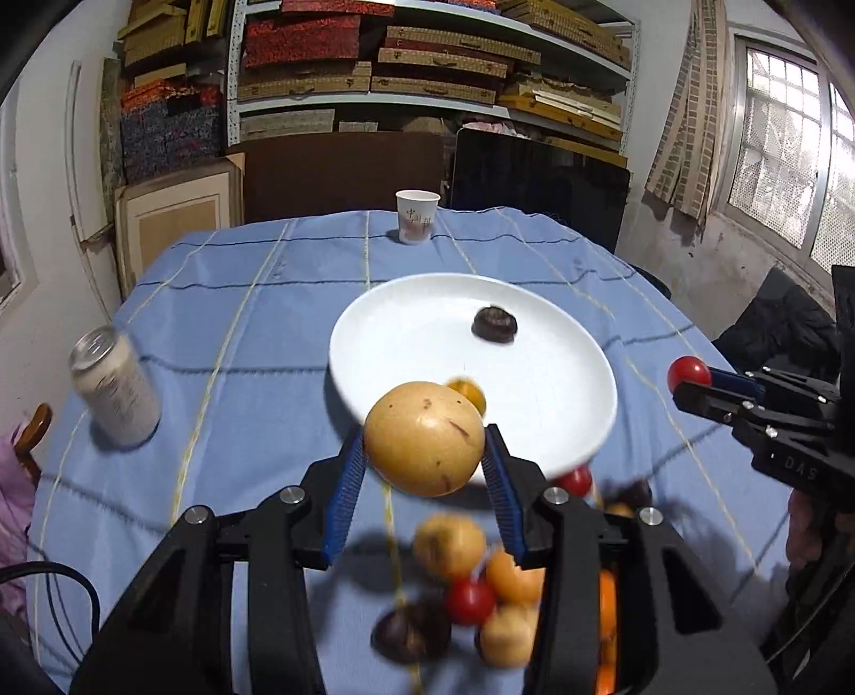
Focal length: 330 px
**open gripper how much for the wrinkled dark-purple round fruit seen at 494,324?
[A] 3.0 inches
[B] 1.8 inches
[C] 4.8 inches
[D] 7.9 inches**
[B] 1.8 inches

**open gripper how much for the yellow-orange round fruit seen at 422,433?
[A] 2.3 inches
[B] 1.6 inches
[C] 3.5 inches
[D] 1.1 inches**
[B] 1.6 inches

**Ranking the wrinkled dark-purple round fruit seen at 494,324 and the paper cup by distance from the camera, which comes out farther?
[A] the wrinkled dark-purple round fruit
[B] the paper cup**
[B] the paper cup

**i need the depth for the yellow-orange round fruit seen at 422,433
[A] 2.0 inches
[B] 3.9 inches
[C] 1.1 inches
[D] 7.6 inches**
[B] 3.9 inches

